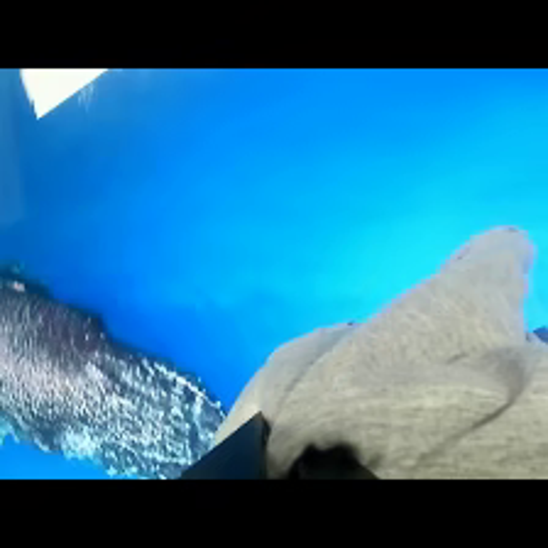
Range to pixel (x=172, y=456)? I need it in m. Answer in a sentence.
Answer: Pixel (x=172, y=456) appears at a camera distance of 0.543 m.
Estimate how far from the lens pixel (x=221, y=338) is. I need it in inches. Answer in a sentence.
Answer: The z-distance from the camera to pixel (x=221, y=338) is 20.4 in.
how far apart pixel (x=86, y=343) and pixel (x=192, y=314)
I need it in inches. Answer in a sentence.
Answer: The distance from pixel (x=86, y=343) to pixel (x=192, y=314) is 4.4 in.
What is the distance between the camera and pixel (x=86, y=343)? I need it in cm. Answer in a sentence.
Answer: Pixel (x=86, y=343) has a depth from the camera of 54.7 cm.
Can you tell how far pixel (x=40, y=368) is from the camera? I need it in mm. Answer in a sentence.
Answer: Relative to the camera, pixel (x=40, y=368) sits at a depth of 547 mm.
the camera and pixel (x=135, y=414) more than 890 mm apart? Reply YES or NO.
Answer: NO
